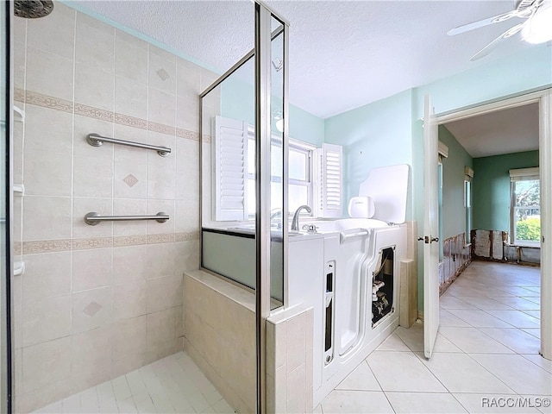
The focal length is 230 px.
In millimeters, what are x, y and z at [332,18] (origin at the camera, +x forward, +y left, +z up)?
(1484, -362, 1206)

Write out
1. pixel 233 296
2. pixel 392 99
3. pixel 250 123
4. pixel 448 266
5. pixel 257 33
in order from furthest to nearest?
pixel 448 266 → pixel 392 99 → pixel 250 123 → pixel 233 296 → pixel 257 33

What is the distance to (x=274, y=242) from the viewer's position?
113 centimetres

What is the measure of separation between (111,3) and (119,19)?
11cm

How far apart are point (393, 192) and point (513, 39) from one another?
1408 mm

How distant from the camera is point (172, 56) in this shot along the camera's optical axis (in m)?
1.76

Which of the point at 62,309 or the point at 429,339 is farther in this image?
the point at 429,339

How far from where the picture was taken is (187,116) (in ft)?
6.00

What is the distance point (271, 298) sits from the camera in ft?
3.64

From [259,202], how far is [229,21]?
1288mm

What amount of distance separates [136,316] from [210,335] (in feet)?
1.86

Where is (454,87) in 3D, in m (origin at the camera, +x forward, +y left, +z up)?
(2.15, -1.66, 1.11)

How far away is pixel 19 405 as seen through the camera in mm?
1220

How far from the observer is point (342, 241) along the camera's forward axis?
1.47 metres

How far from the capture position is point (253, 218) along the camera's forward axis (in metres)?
1.25

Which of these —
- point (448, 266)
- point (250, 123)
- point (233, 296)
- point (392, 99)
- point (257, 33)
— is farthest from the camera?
point (448, 266)

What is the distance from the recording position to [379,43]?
1706 millimetres

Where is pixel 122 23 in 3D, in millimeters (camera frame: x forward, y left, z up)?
(1523, 1011, 1204)

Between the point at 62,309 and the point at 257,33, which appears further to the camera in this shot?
the point at 62,309

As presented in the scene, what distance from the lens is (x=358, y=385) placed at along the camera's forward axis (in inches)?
57.2

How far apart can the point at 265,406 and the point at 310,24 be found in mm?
2170

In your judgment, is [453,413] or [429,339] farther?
[429,339]

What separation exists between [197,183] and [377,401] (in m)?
1.86
